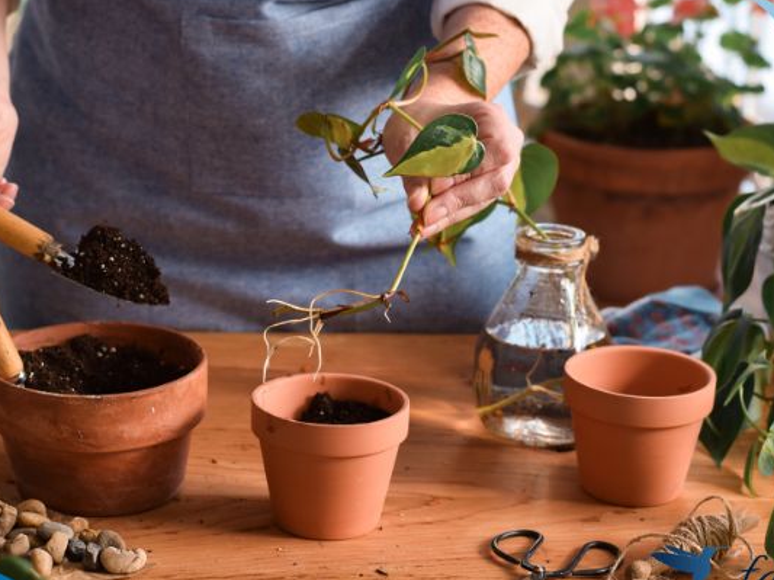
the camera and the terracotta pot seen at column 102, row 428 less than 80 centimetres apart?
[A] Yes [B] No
B

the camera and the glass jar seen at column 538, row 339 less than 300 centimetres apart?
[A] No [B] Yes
B

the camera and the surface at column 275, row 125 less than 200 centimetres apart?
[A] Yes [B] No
A

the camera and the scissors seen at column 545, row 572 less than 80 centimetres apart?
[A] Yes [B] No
B

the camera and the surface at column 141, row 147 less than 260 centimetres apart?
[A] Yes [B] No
A

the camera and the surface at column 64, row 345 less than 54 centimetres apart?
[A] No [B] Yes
A

